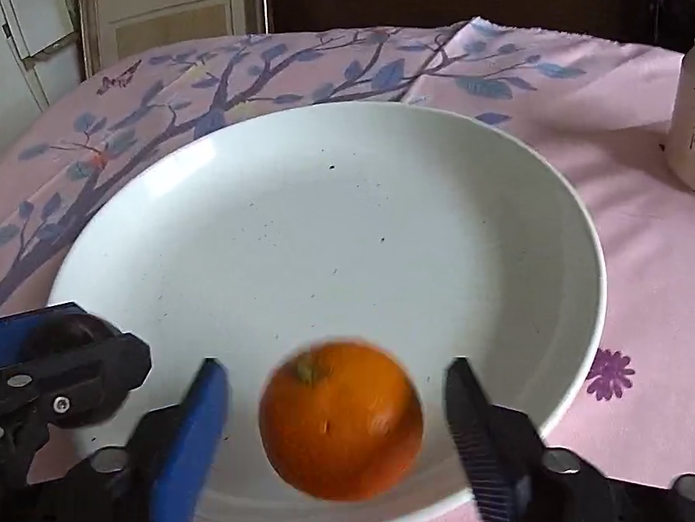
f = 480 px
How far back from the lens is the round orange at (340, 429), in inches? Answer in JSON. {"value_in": 4.0}
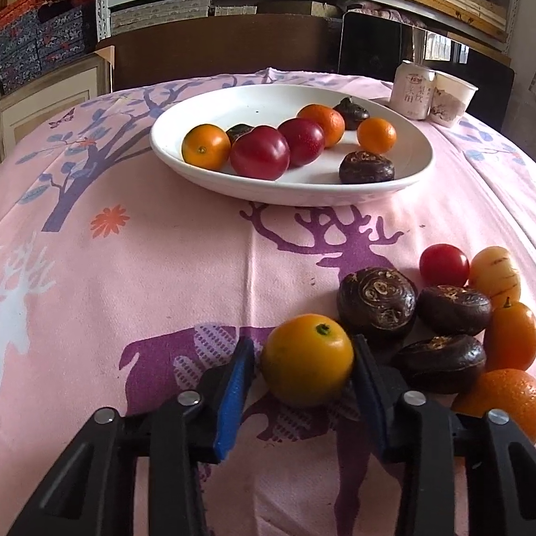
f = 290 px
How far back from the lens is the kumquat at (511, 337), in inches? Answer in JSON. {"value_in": 4.4}
